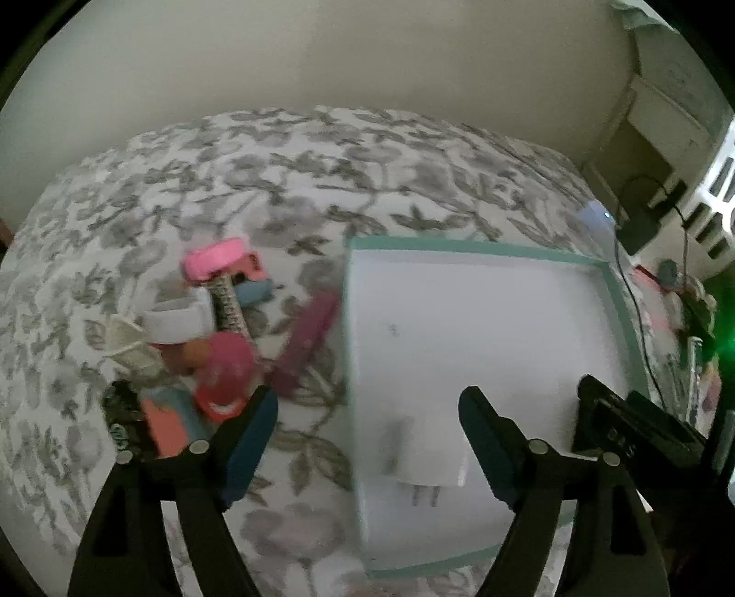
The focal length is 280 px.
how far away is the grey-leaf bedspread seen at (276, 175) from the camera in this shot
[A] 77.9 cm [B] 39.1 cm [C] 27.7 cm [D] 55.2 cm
C
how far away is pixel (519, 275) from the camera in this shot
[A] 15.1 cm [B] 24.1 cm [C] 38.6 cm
B
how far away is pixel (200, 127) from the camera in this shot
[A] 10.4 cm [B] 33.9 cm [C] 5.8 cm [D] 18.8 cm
B
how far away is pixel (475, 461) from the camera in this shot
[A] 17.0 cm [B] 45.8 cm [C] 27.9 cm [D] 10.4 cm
A
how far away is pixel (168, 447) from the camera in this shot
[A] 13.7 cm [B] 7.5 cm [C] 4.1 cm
A
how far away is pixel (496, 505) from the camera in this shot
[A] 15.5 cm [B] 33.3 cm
A
